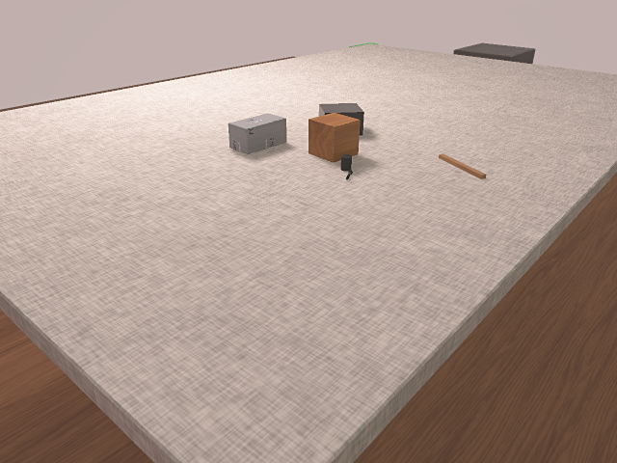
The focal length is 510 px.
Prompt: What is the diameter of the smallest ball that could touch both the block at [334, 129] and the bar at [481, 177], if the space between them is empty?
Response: about 13 cm

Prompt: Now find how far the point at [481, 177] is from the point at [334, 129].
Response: about 24 cm

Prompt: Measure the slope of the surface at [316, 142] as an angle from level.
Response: about 90°

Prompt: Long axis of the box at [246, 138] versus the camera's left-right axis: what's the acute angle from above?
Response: about 46°

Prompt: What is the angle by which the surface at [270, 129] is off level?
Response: about 90°

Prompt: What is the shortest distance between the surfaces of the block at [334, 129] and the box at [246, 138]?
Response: about 7 cm

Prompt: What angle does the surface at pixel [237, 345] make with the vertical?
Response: about 90°

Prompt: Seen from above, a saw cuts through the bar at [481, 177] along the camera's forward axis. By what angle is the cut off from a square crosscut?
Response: about 64°

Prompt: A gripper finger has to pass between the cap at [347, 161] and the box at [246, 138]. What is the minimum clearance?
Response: about 15 cm

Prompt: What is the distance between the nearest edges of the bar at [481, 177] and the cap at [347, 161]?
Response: about 16 cm

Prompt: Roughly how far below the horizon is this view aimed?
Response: about 28°

